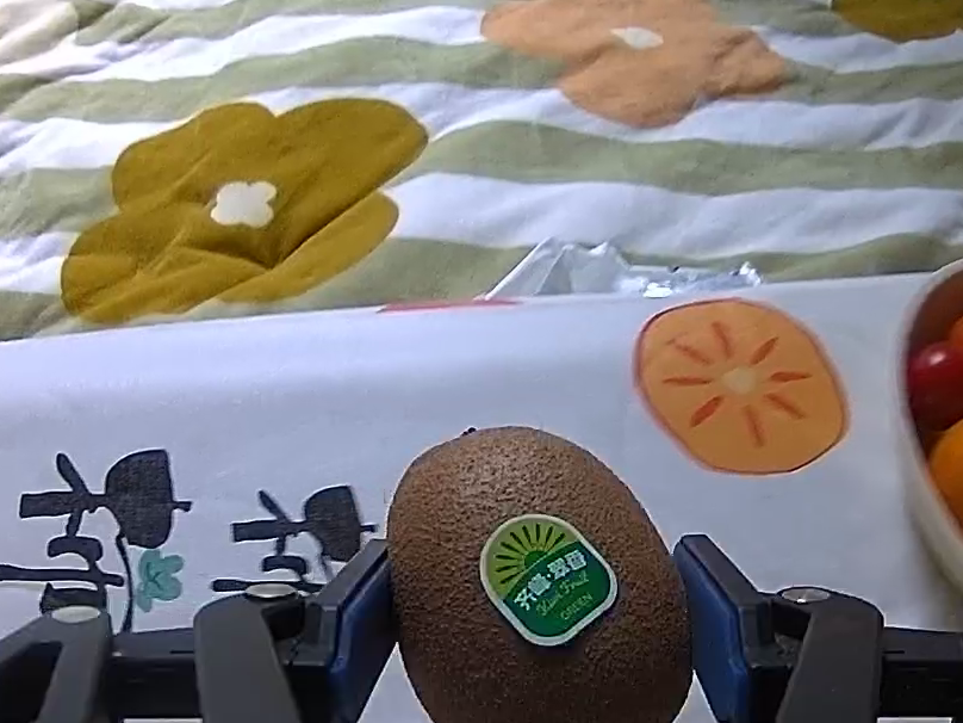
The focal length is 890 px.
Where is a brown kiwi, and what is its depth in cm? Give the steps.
Location: (541, 599)
Opposite edges: (397, 618), (682, 588)
Apparent span = √((682 − 397)² + (618 − 588)²) = 287 px
Physical span ≈ 4.4 cm
Depth = focal length × physical span / apparent span = 890 × 4.4 / 287 = 13.6 cm
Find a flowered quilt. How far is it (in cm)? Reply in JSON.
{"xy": [377, 68], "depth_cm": 73.8}
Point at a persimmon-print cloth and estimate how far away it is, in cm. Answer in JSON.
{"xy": [269, 414], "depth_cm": 29.8}
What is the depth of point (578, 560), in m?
0.130
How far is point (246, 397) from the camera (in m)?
0.302
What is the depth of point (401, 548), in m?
0.138
